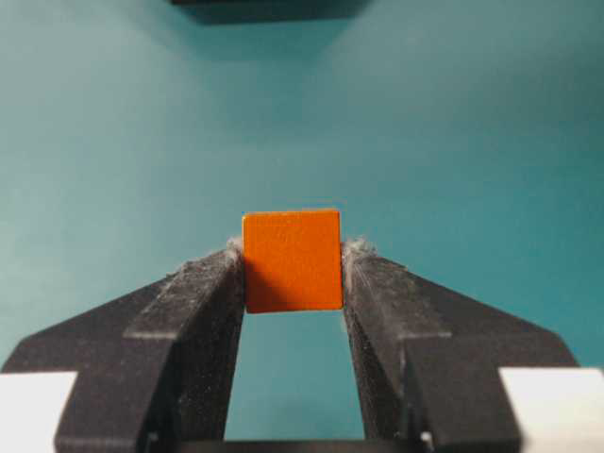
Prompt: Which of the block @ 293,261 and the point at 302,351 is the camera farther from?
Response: The point at 302,351.

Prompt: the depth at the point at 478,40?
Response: 0.317 m.

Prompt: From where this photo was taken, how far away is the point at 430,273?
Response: 0.285 m.

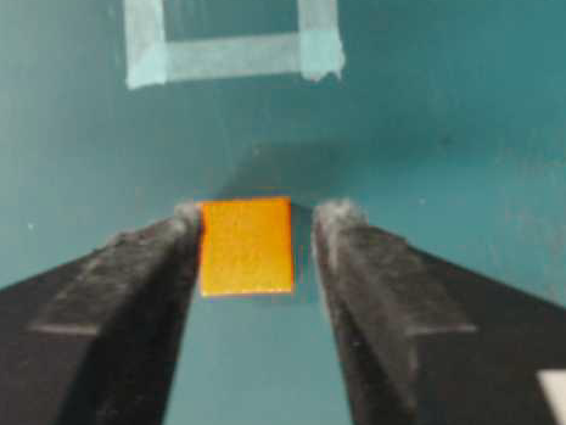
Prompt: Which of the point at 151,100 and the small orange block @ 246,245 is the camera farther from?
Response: The point at 151,100.

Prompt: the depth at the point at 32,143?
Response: 0.239 m.

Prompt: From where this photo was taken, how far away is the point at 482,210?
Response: 0.238 m.

